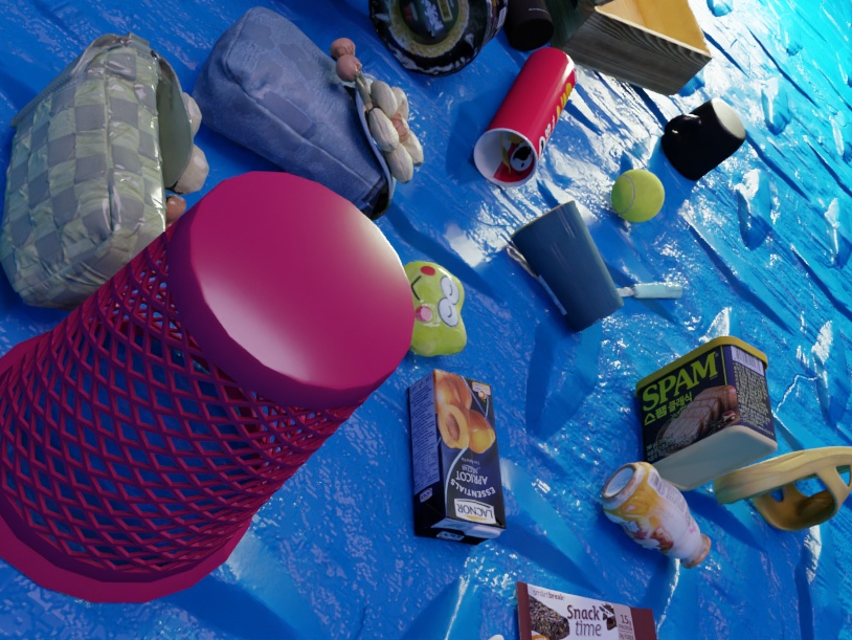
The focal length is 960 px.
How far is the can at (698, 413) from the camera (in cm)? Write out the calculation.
Edge pixels: (642, 440), (767, 385)
True size ~ 13.6 cm
Size in pixels = sqrt((767 - 642)**2 + (440 - 385)**2) = 137 px
Distance from the camera = focal length * true size / size in pixels = 960 * 13.6 / 137 = 95.3 cm
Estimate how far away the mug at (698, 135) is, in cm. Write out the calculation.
Edge pixels: (669, 161), (735, 112)
True size ~ 11.7 cm
Size in pixels = sqrt((735 - 669)**2 + (161 - 112)**2) = 82 px
Distance from the camera = focal length * true size / size in pixels = 960 * 11.7 / 82 = 137.0 cm
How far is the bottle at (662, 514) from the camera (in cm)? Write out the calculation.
Edge pixels: (611, 475), (703, 560)
True size ~ 11.5 cm
Size in pixels = sqrt((703 - 611)**2 + (560 - 475)**2) = 125 px
Distance from the camera = focal length * true size / size in pixels = 960 * 11.5 / 125 = 88.3 cm
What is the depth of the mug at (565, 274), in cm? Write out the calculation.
Edge pixels: (538, 217), (597, 321)
True size ~ 12.4 cm
Size in pixels = sqrt((597 - 538)**2 + (321 - 217)**2) = 120 px
Distance from the camera = focal length * true size / size in pixels = 960 * 12.4 / 120 = 99.2 cm
